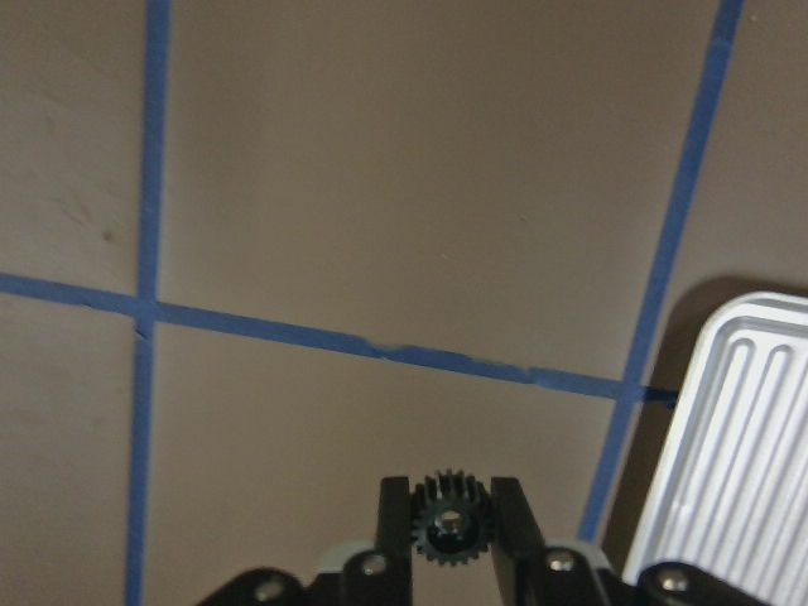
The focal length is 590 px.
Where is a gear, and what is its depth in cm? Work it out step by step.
Position in the image: (452, 524)
Edges: (413, 517), (490, 517)
Span in pixels = 490 - 413 = 77 px
Actual span ≈ 1.8 cm
Distance from the camera = focal length · actual span / span in pixels = 590 · 1.8 / 77 = 13.8 cm
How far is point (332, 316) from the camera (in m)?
0.28
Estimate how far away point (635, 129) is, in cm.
25.9
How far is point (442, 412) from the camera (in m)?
0.30
